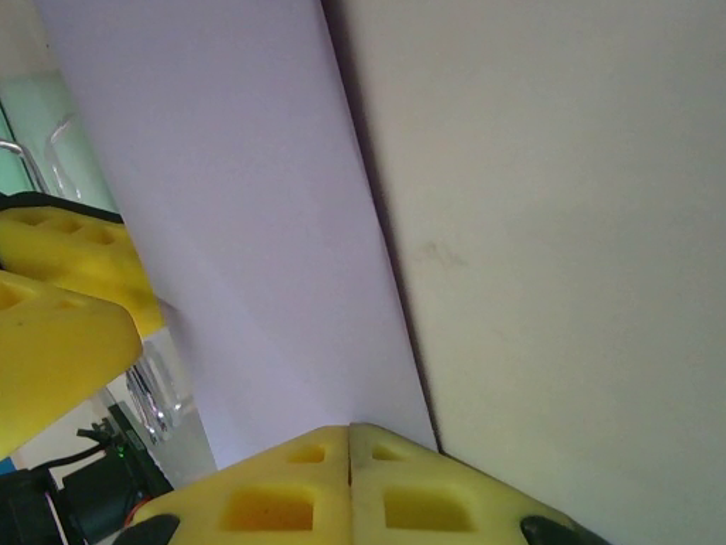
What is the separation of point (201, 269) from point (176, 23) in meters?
0.052

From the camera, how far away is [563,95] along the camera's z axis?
0.044m

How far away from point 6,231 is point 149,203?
0.203 ft

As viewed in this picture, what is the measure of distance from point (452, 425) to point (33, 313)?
96mm

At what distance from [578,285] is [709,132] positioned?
0.056 feet

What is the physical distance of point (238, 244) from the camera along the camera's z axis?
0.098 metres

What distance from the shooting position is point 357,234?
0.232 ft

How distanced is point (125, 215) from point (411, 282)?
104 mm

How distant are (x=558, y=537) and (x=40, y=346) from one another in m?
0.109

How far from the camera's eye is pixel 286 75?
68mm

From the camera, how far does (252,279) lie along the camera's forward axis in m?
0.100

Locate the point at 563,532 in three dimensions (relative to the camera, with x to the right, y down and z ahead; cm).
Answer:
(2.2, 2.8, 6.2)

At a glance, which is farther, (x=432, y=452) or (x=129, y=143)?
(x=129, y=143)

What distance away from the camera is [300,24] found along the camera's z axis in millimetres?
62

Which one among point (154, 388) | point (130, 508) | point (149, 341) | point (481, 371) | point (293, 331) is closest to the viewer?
point (481, 371)

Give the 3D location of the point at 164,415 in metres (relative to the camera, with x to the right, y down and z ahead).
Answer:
(-0.103, 0.074, 0.287)

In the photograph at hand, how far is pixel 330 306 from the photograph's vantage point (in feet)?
0.273

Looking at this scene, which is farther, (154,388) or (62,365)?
(154,388)

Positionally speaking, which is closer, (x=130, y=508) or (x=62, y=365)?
(x=62, y=365)

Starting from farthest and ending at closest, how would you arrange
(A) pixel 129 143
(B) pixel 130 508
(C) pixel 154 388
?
(B) pixel 130 508 > (C) pixel 154 388 > (A) pixel 129 143

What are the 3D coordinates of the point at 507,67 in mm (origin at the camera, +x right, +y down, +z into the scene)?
(12, -18, 47)

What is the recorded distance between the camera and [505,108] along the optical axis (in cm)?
4.9

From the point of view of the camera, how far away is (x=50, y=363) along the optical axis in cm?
12.1
